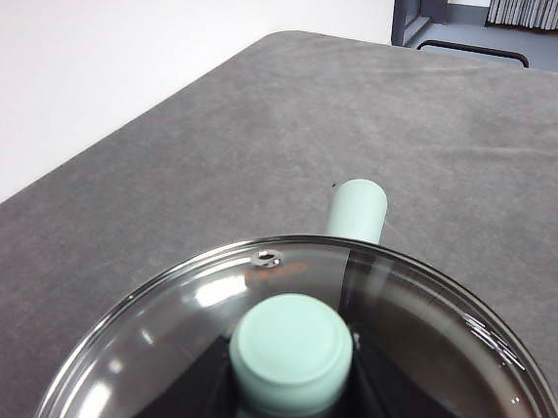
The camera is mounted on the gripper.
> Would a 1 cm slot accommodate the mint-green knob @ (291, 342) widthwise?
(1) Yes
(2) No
2
